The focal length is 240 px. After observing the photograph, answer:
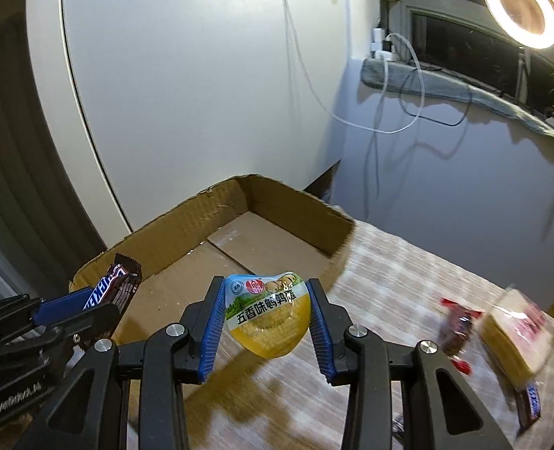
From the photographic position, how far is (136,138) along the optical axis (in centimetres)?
23.2

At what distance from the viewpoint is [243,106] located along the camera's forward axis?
0.342m

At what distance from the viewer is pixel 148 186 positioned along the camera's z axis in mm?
271

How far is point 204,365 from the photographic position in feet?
0.216

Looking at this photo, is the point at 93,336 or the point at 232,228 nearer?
the point at 93,336

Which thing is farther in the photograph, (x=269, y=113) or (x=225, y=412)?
(x=269, y=113)

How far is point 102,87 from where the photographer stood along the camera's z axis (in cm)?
17.0

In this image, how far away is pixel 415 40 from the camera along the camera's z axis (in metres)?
0.839

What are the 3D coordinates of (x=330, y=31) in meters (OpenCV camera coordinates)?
(0.132, -0.442, 0.421)

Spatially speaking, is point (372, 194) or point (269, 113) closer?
point (269, 113)

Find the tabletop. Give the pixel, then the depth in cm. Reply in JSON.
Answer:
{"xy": [400, 272], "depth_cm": 25.3}

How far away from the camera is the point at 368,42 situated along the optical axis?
1.837 ft

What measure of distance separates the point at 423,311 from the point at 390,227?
579mm

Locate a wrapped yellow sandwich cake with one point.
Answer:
(516,336)

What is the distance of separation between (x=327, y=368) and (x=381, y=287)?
0.653ft

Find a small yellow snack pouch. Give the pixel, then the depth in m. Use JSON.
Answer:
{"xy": [265, 316], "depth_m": 0.099}

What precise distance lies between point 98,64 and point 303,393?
1.179 feet

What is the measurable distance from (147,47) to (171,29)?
3.7cm

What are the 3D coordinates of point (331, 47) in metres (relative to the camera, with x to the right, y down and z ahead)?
(0.134, -0.410, 0.450)

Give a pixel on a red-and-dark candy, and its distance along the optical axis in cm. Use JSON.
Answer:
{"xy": [458, 324], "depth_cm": 16.8}

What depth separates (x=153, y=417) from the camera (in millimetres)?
39
